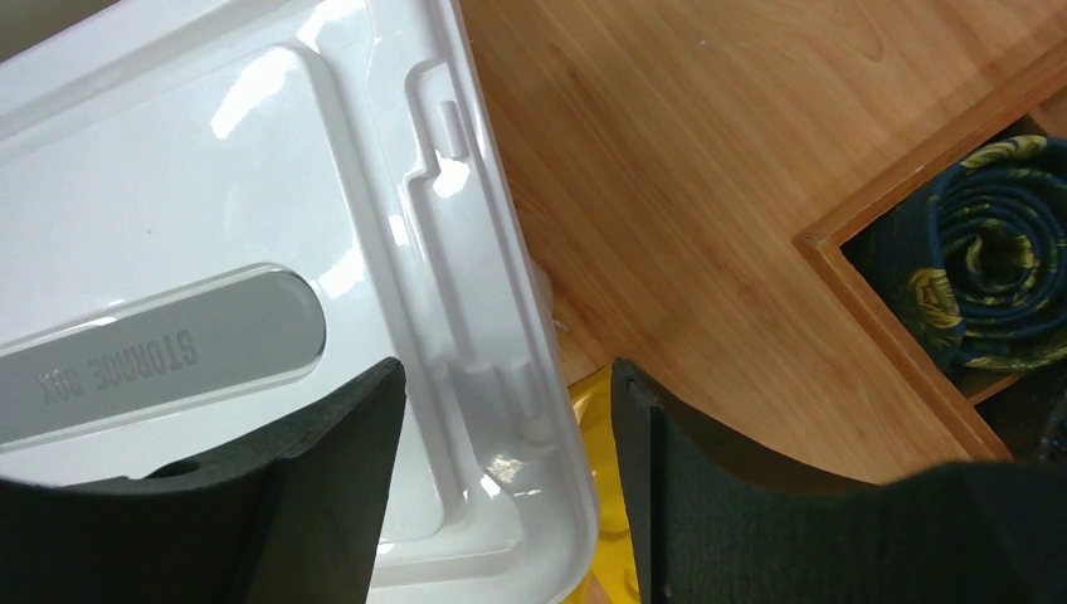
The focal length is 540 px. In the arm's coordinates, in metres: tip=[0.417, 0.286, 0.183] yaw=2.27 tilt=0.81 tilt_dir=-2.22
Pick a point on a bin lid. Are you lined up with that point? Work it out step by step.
Bin lid: pixel (261, 235)
Spot straight below the gripper: (506, 369)
Error right in the image ≈ -0.073 m
Error up in the image ≈ 0.037 m
Image right, in the arm's axes = (cos(yaw), sin(yaw)) = (cos(2.27), sin(2.27)) = (-0.644, 0.765)
Image up, in the arm's axes = (-sin(yaw), cos(yaw)) = (-0.765, -0.644)
Move = error right × image right + error up × image up = -0.073 × (-0.644, 0.765) + 0.037 × (-0.765, -0.644) = (0.019, -0.080) m
Target = tip + move = (0.417, 0.286) + (0.019, -0.080) = (0.436, 0.206) m
Distance to move = √(0.019² + (-0.080)²) = 0.082 m
Lined up (within 0.02 m)? 0.082 ≥ 0.02, so no
